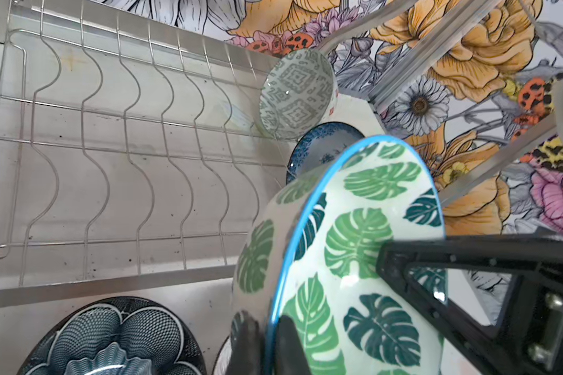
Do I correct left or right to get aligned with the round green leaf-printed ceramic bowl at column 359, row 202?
Right.

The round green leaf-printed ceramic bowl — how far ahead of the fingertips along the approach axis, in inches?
3.1 inches.

